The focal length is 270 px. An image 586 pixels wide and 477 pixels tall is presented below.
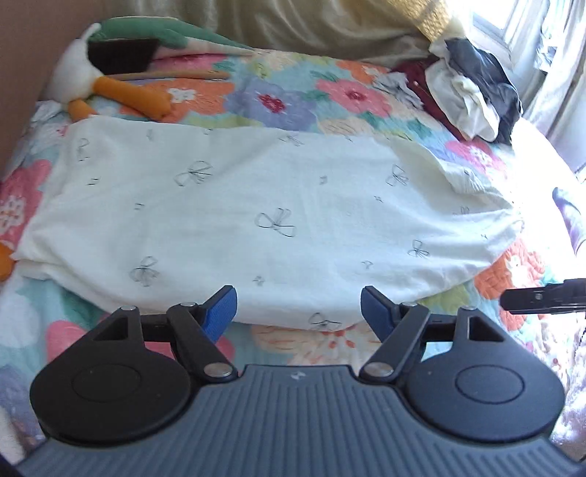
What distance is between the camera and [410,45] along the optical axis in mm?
666

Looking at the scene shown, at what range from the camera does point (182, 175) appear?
0.900 ft

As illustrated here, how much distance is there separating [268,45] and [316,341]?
87.2 centimetres

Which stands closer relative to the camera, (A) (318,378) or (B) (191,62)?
(A) (318,378)

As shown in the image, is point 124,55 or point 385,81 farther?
point 385,81

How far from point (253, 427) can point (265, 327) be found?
0.564 ft

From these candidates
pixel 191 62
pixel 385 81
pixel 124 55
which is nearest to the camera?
pixel 124 55

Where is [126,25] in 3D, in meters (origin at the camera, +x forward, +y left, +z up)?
(0.352, 0.340, 0.404)

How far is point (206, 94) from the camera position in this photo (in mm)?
397

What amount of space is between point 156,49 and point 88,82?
0.15m

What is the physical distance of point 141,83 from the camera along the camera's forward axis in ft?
1.26

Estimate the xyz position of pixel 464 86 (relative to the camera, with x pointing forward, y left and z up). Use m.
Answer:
(0.475, -0.382, 0.320)

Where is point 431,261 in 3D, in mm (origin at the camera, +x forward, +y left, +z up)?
(267, -145, -37)

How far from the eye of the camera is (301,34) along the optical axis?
2.329ft

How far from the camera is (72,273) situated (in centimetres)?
16.9

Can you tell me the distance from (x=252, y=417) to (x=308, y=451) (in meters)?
0.01

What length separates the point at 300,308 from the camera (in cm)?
21.2

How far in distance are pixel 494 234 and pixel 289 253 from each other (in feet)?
0.83

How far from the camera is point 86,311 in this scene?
0.17m

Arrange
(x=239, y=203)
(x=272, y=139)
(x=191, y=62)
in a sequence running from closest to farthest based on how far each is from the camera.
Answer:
(x=239, y=203), (x=272, y=139), (x=191, y=62)

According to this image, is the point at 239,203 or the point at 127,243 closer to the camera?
the point at 127,243

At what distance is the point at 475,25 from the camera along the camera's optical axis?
0.83 m

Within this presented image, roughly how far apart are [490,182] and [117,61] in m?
0.74
